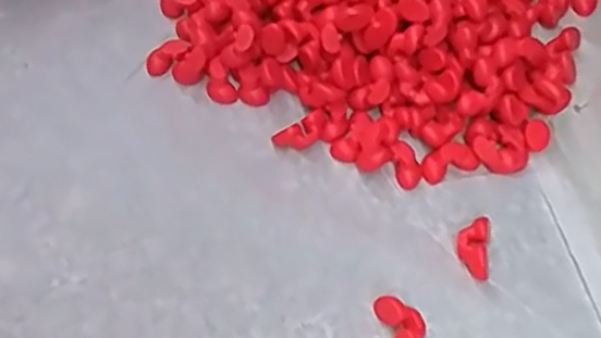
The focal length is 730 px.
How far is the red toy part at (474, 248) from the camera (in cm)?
36.0
